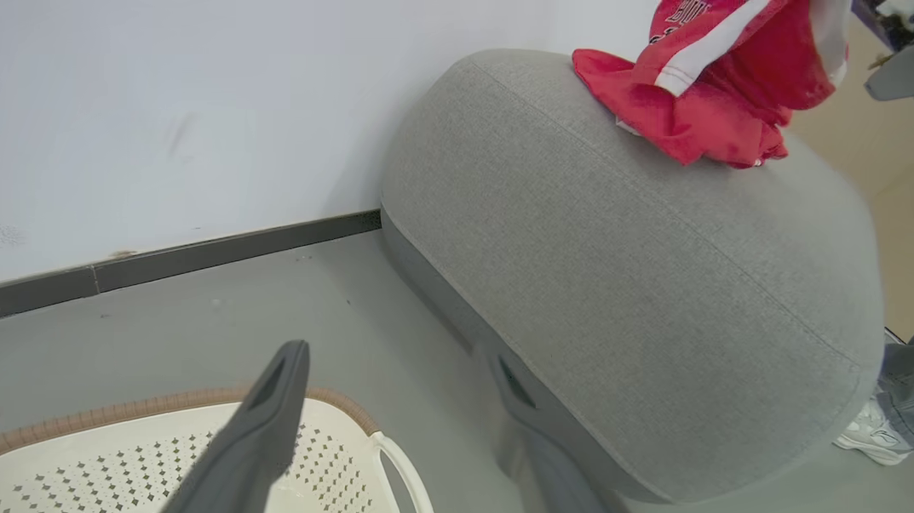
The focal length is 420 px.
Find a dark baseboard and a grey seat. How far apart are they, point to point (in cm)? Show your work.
Dark baseboard: at (219, 253), depth ≈ 55.6 cm
Grey seat: at (669, 282), depth ≈ 36.1 cm
Difference in the image plane ≈ 47.5 cm
Depth difference = 55.6 - 36.1 = 19.5 cm
Total distance = √(difference in the image plane² + depth difference²) = √(47.5² + 19.5²) = 51.3 cm
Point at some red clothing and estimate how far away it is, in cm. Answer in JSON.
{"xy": [738, 58], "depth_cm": 34.0}
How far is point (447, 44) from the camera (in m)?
0.520
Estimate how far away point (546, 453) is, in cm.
7.2
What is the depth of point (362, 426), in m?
0.321
